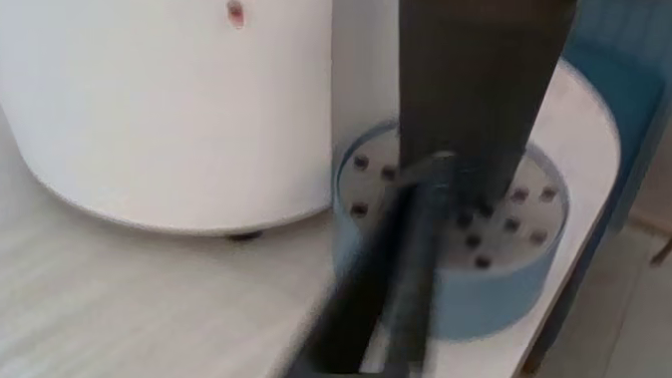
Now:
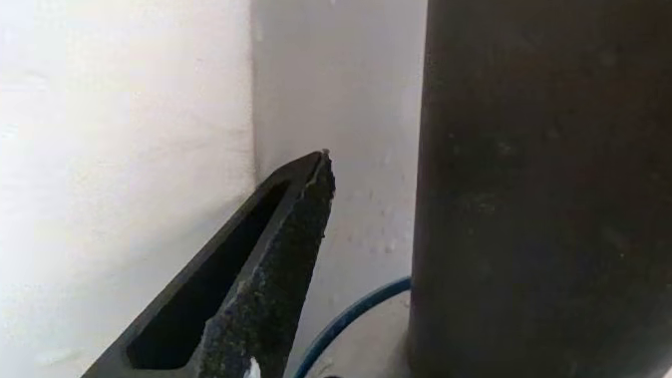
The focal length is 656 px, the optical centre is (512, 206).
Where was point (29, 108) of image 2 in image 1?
[268, 35]
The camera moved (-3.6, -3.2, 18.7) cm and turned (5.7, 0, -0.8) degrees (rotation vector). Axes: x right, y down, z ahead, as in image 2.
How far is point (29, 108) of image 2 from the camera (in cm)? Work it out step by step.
Same point in image 1: (268, 35)
Lens distortion: small
Without the rotation = (268, 35) rotated by (-5.7, 0, 0.8) degrees = (275, 100)
Shift in x = 275 - 29 = 246 px
Pixels from centre = 275 - 512 = -237 px
Depth = (focal length × move right - pixels from centre × move ahead) / shift = (656 × (-3.6) - (-237) × 18.7) / 246 = (-2361.6 - (-4431.9)) / 246 = 2070.3 / 246 = 8.4 cm
